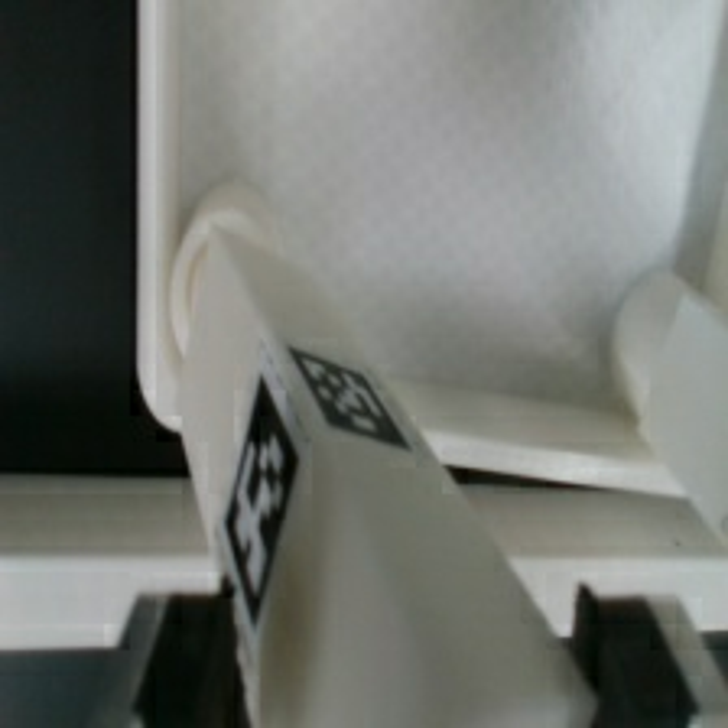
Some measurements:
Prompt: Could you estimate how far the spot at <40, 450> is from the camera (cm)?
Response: 18.5

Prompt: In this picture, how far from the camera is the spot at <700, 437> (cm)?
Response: 16.9

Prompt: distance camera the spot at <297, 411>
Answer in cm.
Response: 8.5

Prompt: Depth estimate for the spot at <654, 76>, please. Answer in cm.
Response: 18.7

